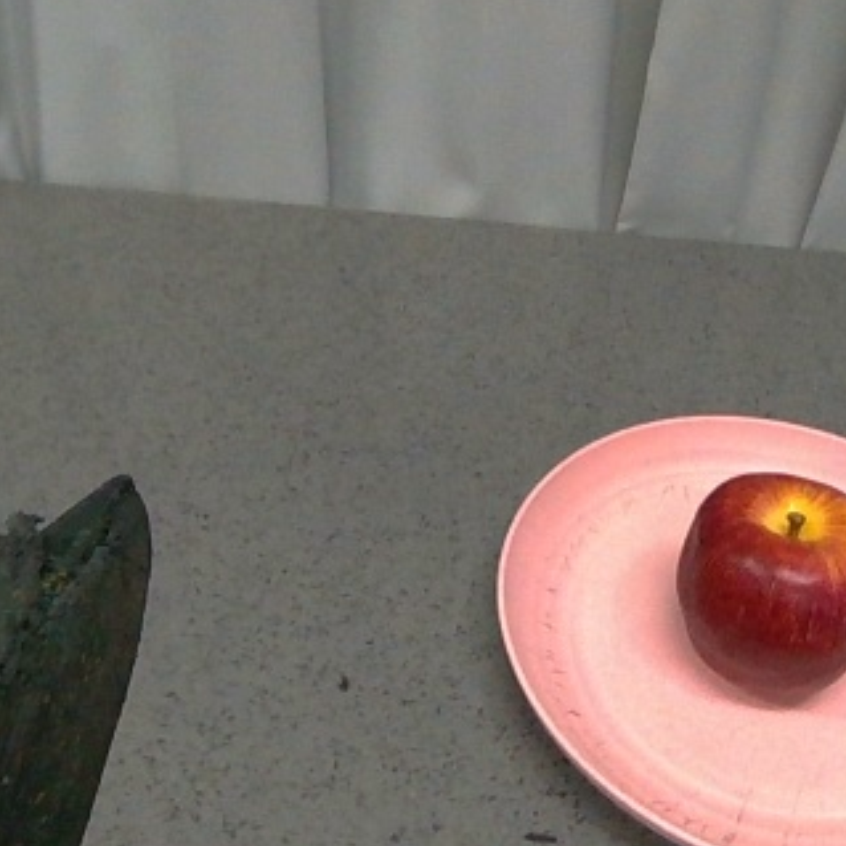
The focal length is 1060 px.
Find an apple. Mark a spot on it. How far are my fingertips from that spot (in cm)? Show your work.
Where the fingertips would meet: pixel (588, 510), depth ≈ 10.2 cm
Apple: pixel (781, 566), depth ≈ 37.3 cm
Ahead = object depth − fingertip depth = 37.3 − 10.2 = 27.1 cm
Right of the fingertips ≈ 9.6 cm
Down from the fingertips ≈ 6.9 cm
Straight-line distance = √(ahead² + right² + down²) = √(27.1² + 9.6² + 6.9²) = 29.6 cm
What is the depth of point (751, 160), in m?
0.707
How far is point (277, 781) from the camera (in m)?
0.377
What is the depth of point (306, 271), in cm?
67.2
